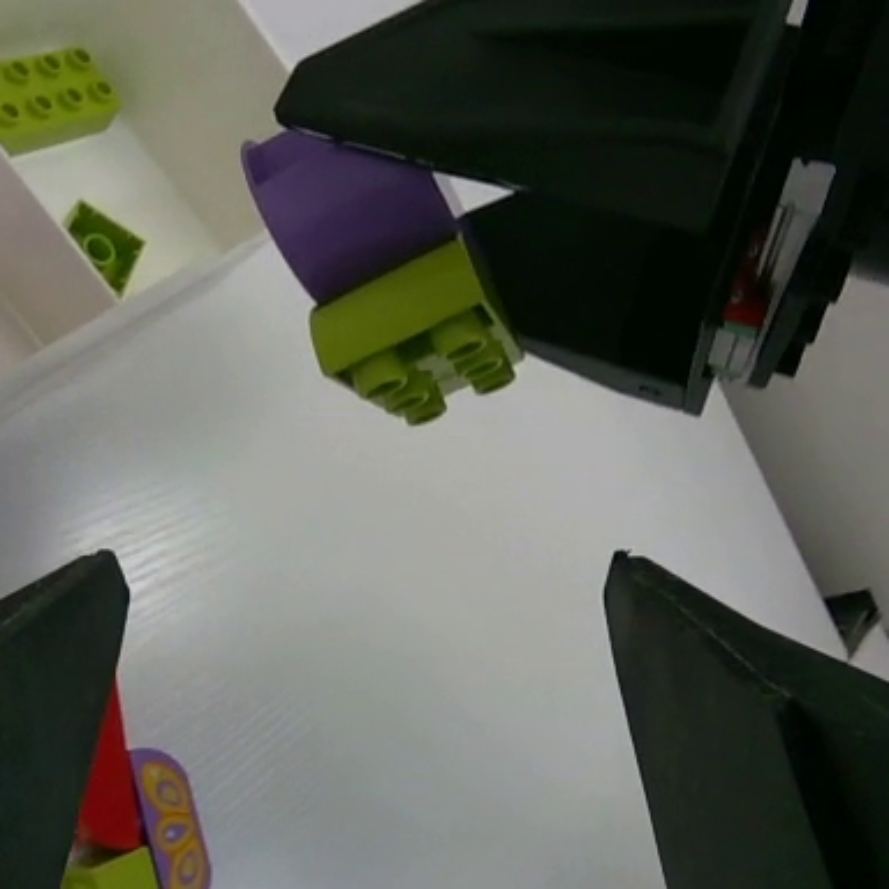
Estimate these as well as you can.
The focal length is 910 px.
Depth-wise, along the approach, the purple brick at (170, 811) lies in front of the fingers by 1.1 inches.
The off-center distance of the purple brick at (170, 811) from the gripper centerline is 2.9 inches to the left.
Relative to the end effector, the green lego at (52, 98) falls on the left.
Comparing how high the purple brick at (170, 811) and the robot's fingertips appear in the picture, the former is lower.
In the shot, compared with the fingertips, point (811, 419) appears higher.
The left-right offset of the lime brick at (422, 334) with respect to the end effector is 0.4 inches to the right.
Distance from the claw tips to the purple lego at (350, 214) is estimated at 2.6 inches.
